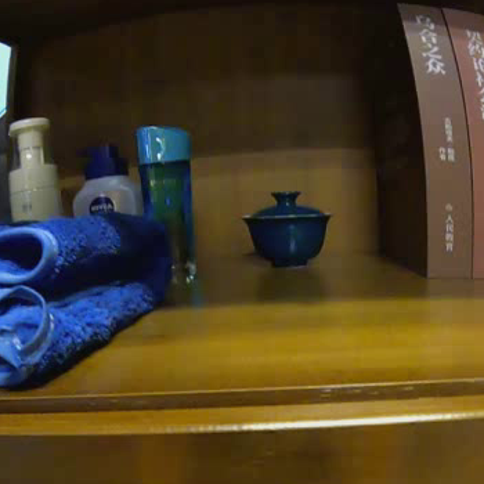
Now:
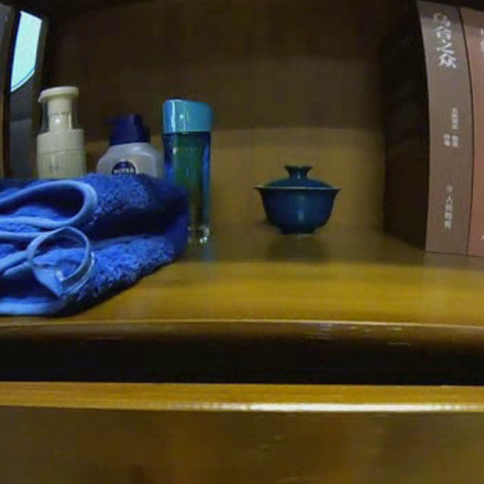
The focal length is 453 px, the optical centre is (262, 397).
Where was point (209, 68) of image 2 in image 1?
[187, 90]
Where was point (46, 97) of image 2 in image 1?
[16, 130]
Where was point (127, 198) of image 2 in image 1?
[95, 243]
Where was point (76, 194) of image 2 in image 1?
[35, 243]
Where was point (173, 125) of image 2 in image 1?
[149, 155]
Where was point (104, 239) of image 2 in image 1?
[70, 294]
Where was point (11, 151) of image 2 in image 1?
out of view
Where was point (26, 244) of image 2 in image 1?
out of view
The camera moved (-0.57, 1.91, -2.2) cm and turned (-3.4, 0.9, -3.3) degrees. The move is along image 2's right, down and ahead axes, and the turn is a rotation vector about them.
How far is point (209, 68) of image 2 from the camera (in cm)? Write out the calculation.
In image 1: (187, 90)
Lens distortion: too large to triangulate
Depth by eye ≈ 35.5 cm
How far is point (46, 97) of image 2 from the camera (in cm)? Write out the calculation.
In image 1: (16, 130)
Lens distortion: too large to triangulate
Depth by eye ≈ 25.9 cm
